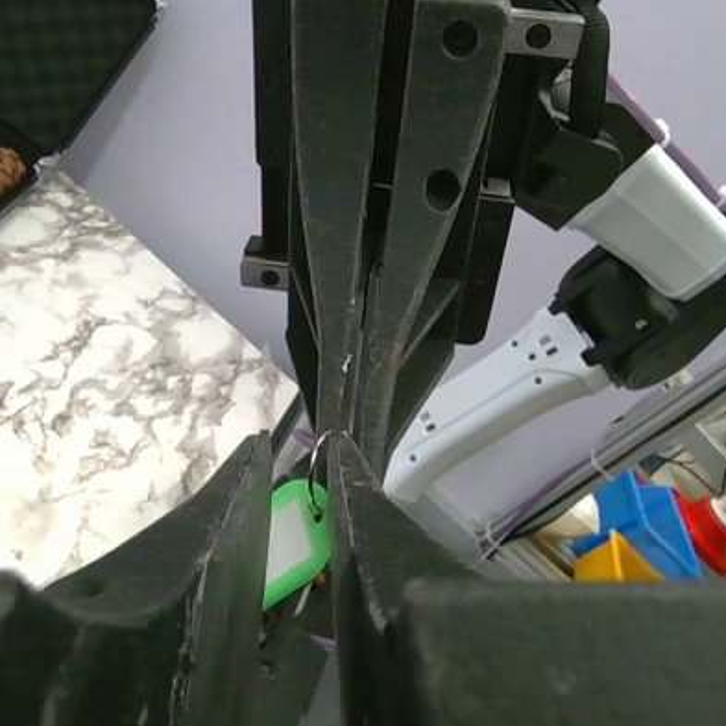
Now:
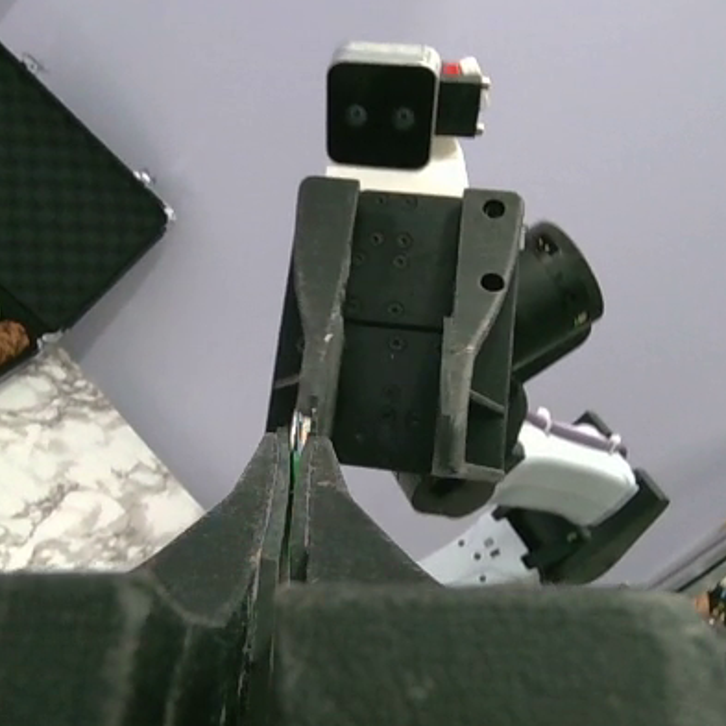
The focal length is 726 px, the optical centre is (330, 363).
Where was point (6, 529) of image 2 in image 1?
[38, 373]
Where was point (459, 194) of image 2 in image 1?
moved
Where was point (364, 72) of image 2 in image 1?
moved
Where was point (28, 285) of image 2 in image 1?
[12, 102]
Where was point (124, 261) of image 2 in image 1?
[115, 63]
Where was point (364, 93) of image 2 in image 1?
moved
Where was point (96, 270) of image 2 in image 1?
[85, 77]
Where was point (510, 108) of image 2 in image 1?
out of view
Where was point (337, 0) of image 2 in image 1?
out of view
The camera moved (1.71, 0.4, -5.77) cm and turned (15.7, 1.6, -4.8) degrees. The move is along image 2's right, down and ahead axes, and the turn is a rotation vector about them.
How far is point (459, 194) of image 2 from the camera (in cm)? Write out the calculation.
Same point in image 1: it moved, so can't triangulate
Depth by eye ≈ 27.5 cm
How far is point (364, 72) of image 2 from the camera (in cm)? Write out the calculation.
Same point in image 1: it moved, so can't triangulate
Depth by eye ≈ 26.6 cm
